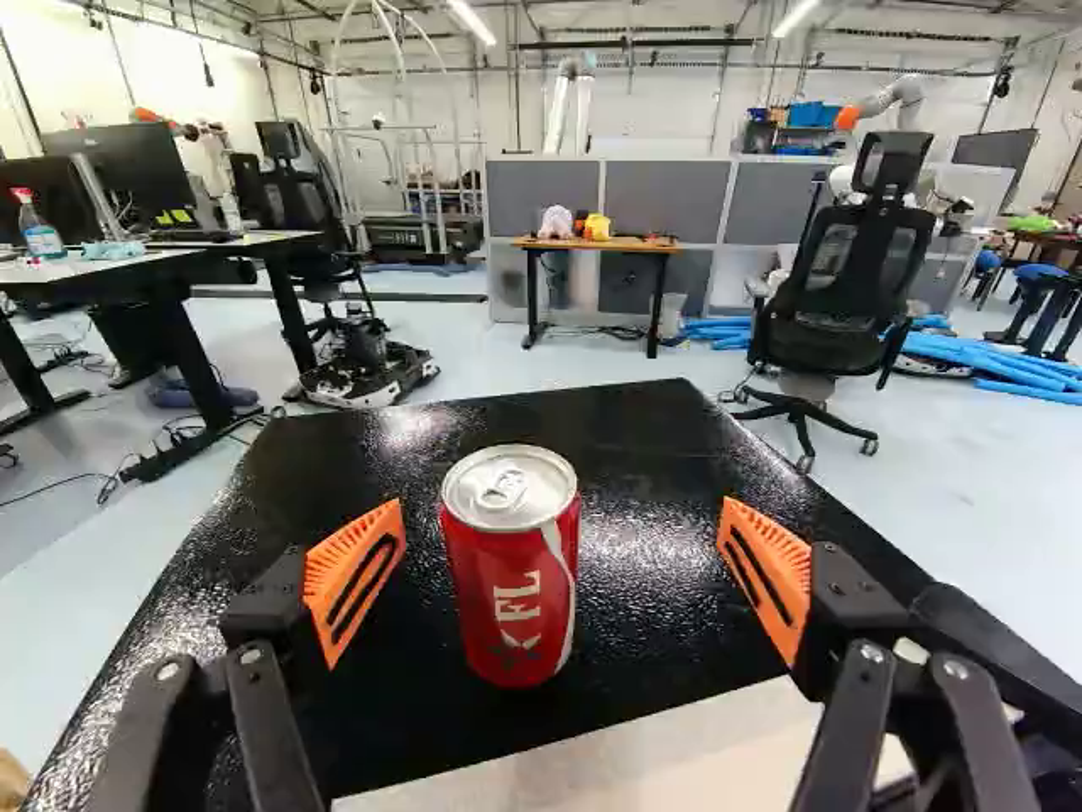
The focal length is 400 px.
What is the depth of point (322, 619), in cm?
12.2
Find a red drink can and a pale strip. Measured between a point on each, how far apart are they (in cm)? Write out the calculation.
Red drink can: at (511, 565), depth ≈ 15.4 cm
Pale strip: at (628, 751), depth ≈ 17.3 cm
Offset across the image ≈ 9.9 cm
Depth offset = 17.3 − 15.4 = 1.9 cm
Straight-line distance = √(offset across the image² + depth offset²) = √(9.9² + 1.9²) = 10.1 cm
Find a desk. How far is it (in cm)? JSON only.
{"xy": [153, 271], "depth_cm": 124.5}
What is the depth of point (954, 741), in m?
0.086
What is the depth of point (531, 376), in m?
2.444
